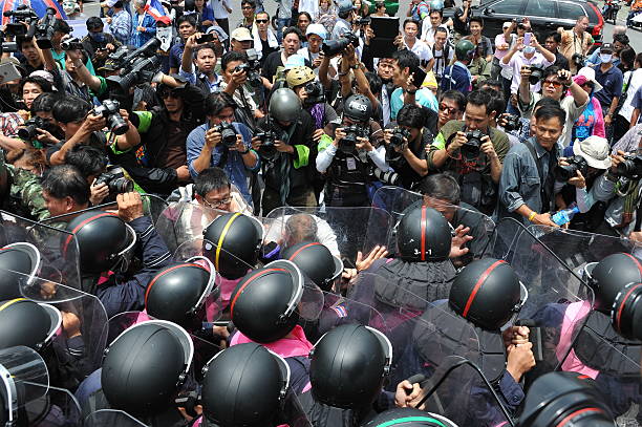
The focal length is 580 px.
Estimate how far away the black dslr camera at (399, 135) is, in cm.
466.0
